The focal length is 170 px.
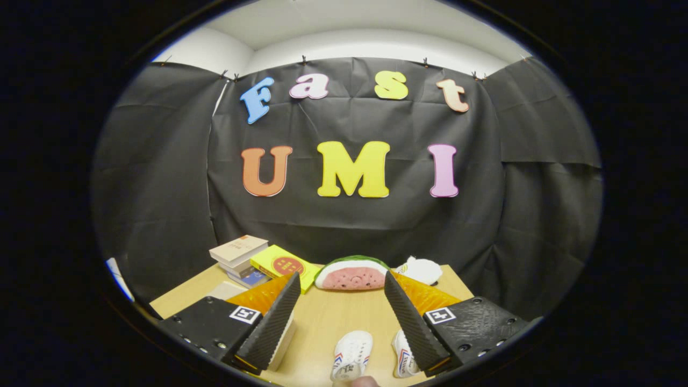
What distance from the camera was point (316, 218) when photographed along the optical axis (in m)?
0.869

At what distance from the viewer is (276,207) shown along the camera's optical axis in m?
0.881

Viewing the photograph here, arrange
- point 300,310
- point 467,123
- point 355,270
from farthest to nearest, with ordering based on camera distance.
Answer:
point 467,123
point 355,270
point 300,310

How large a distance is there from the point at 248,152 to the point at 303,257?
0.773 meters

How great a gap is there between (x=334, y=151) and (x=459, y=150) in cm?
67.6

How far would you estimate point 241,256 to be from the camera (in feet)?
1.854

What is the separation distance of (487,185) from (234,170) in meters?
1.508

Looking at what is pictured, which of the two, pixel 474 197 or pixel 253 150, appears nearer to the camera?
pixel 474 197

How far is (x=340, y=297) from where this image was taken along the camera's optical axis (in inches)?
20.27

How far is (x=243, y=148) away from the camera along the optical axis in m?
0.886

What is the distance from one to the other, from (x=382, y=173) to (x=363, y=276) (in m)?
0.538

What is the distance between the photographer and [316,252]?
0.876 meters

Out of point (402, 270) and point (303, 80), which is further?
point (303, 80)

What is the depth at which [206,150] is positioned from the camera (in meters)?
0.804

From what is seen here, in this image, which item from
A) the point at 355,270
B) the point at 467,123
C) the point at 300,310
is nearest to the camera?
the point at 300,310

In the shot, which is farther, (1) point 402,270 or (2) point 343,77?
(2) point 343,77

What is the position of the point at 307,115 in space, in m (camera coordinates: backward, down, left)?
(-0.831, -0.513, 0.230)

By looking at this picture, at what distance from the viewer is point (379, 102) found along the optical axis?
789 mm

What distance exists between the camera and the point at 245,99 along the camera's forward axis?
84.2 cm

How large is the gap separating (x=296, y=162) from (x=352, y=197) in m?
0.361

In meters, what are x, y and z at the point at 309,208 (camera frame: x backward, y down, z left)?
(-0.870, 0.066, 0.203)

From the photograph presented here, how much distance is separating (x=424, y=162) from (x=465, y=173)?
0.264 m

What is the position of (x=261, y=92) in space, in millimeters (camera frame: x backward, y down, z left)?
(-832, -803, 585)
